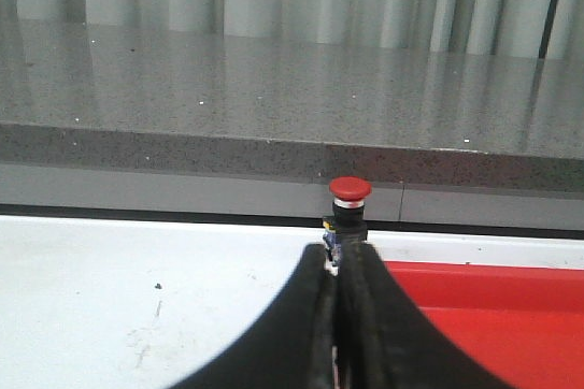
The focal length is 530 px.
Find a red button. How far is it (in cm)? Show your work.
Position in the image: (349, 187)
Endpoints: (329, 188), (371, 188)
Span in pixels = 371 - 329 = 42 px
Real span ~ 3.7 cm
Depth = focal length * real span / span in pixels = 530 * 3.7 / 42 = 46.7 cm
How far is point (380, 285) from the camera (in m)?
0.099
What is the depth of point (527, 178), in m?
0.543
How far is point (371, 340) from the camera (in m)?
0.080
